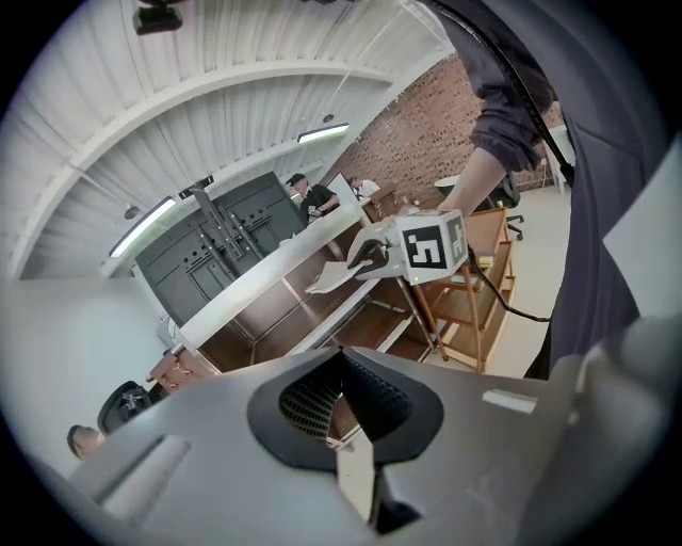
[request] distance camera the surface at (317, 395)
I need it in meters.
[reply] 0.08
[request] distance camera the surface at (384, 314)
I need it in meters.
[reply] 0.88
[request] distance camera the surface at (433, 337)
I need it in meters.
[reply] 0.78
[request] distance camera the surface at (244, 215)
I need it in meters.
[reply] 0.93
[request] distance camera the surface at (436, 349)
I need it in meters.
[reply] 0.81
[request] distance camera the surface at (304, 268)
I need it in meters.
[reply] 0.91
